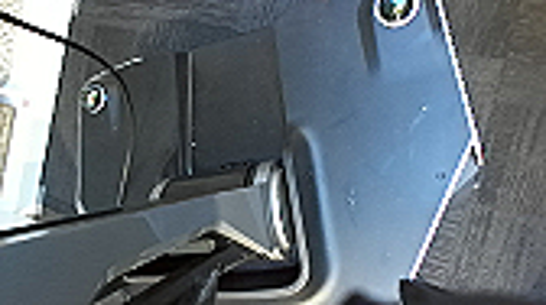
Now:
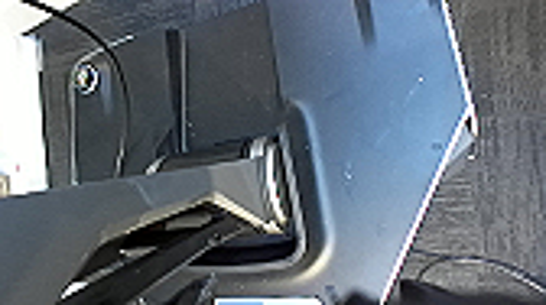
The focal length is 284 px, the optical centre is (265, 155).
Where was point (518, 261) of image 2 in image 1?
out of view
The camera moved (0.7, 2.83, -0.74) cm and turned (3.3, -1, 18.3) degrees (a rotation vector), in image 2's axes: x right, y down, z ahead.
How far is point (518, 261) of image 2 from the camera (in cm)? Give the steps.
In image 1: out of view, so can't triangulate
Estimated depth ≈ 56.4 cm
